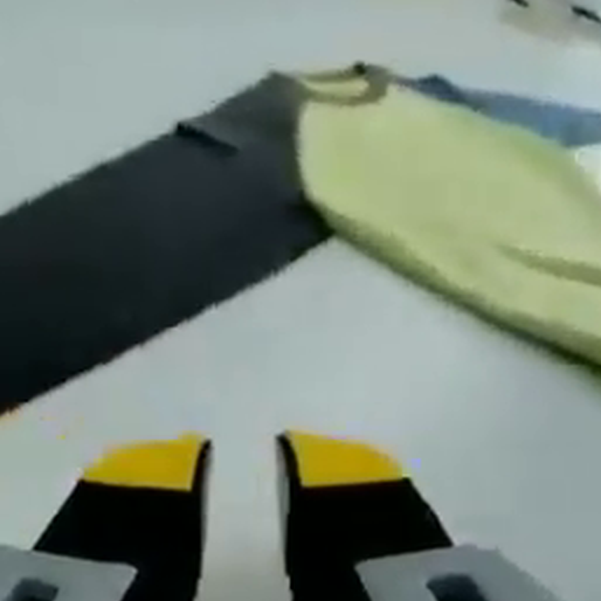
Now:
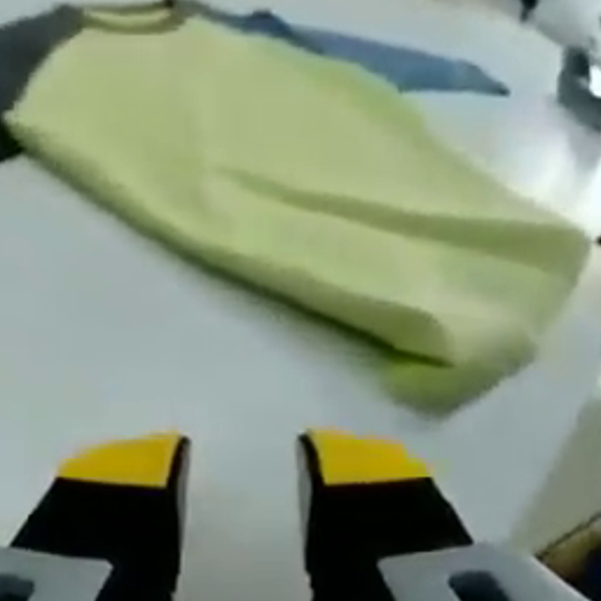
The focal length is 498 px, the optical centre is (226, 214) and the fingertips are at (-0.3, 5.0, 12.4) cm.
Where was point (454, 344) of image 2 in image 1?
out of view
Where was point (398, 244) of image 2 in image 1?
out of view
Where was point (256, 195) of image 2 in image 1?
[511, 261]
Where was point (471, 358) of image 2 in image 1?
out of view
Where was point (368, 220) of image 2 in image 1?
[583, 277]
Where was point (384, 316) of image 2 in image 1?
out of view
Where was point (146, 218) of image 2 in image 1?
[449, 288]
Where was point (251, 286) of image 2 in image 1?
[531, 338]
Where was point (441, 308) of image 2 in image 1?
out of view
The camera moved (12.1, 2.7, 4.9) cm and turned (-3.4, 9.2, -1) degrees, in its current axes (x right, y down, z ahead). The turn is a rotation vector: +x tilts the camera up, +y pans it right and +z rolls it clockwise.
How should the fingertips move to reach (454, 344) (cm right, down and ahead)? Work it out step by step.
Match in image 1: out of view, so can't triangulate
Estimated depth ~ 18.0 cm
Right of the camera ~ 9.1 cm
Down from the camera ~ 5.2 cm
Offset = (right, down, depth) - fingertips = (9.1, 5.2, 18.0) - (-0.3, 5.0, 12.4) = (9.4, 0.2, 5.6) cm
Between the fingers? no
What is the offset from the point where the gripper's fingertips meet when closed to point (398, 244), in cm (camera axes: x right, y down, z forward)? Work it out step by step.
Match in image 1: out of view, so can't triangulate
Estimated depth ~ 25.9 cm
Right of the camera ~ 9.3 cm
Down from the camera ~ 1.6 cm
Offset = (right, down, depth) - fingertips = (9.3, 1.6, 25.9) - (-0.3, 5.0, 12.4) = (9.6, -3.4, 13.5) cm
Between the fingers? no
